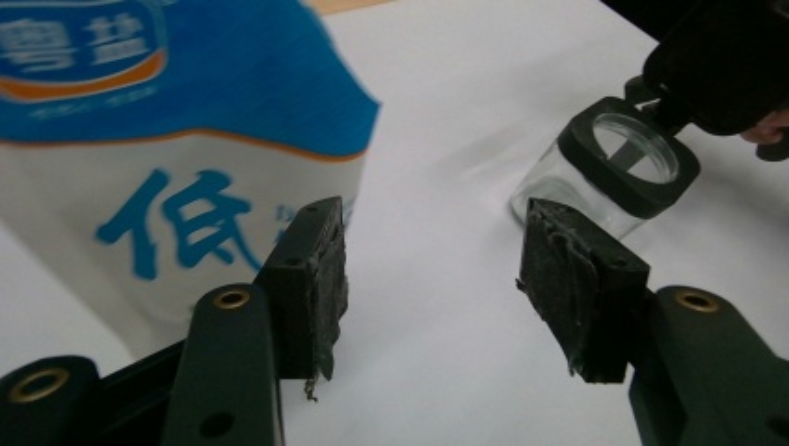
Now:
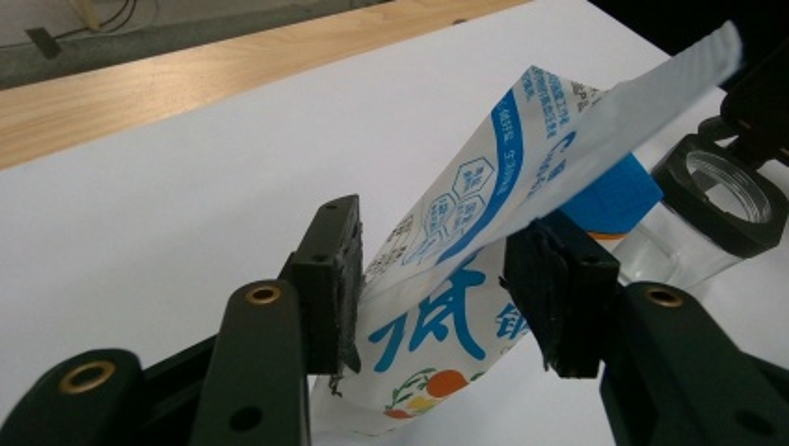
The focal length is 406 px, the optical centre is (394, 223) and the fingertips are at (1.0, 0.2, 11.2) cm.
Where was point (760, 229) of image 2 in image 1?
[658, 188]
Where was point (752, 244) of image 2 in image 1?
[648, 205]
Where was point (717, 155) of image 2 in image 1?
[634, 118]
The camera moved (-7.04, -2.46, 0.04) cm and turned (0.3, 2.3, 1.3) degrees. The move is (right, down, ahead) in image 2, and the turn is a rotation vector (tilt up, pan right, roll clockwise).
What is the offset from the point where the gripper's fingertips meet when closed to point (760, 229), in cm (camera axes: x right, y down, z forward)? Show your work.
Match in image 1: (658, 188)
Lens distortion: small
Without the rotation = (658, 188) rotated by (-0.3, -2.3, -1.3) degrees = (634, 185)
Parallax in x = 634 - 760 = -126 px
Pixels from centre = 634 - 394 = 240 px
Depth = (focal length * move right - pixels from centre * move ahead) / parallax = (406 * (-7.04) - 240 * 0.04) / (-126) = (-2858.24 - 9.6) / (-126) = -2867.84 / (-126) = 22.8 cm
Right of the camera ≈ 20.8 cm
Down from the camera ≈ 0.4 cm
Offset = (right, down, depth) - fingertips = (20.8, 0.4, 22.8) - (1.0, 0.2, 11.2) = (19.8, 0.2, 11.6) cm
Between the fingers? no
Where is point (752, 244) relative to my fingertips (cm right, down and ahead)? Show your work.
Match in image 1: (648, 205)
Lens distortion: small
Without the rotation = (648, 205) rotated by (-0.3, -2.3, -1.3) degrees = (625, 202)
Parallax in x = 625 - 752 = -127 px
Pixels from centre = 625 - 394 = 231 px
Depth = (focal length * move right - pixels from centre * move ahead) / parallax = (406 * (-7.04) - 231 * 0.04) / (-127) = (-2858.24 - 9.24) / (-127) = -2867.48 / (-127) = 22.6 cm
Right of the camera ≈ 20.2 cm
Down from the camera ≈ 1.2 cm
Offset = (right, down, depth) - fingertips = (20.2, 1.2, 22.6) - (1.0, 0.2, 11.2) = (19.2, 1.0, 11.4) cm
Between the fingers? no
